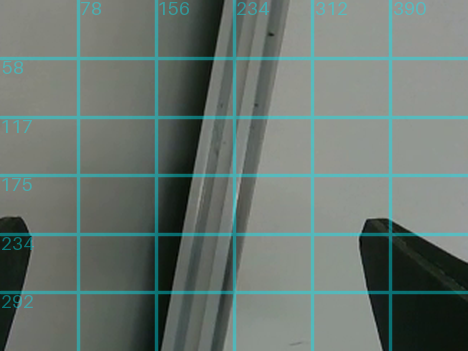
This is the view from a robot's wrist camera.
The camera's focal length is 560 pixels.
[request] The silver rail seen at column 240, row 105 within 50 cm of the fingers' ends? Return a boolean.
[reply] true
